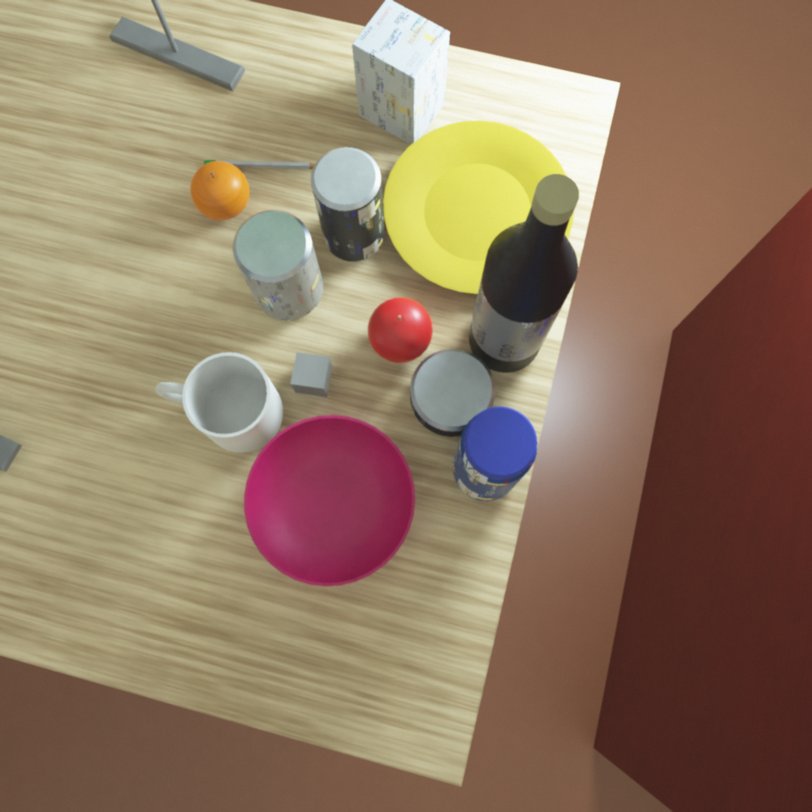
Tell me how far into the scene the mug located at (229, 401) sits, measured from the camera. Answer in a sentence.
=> From where the picture was taken, the mug located at (229, 401) is about 80.2 centimetres away.
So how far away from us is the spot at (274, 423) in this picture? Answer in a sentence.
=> Judging by eye, the spot at (274, 423) is 77.4 centimetres from the camera.
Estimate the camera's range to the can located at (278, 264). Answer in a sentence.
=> Looking through the camera, the can located at (278, 264) is about 72.4 centimetres away.
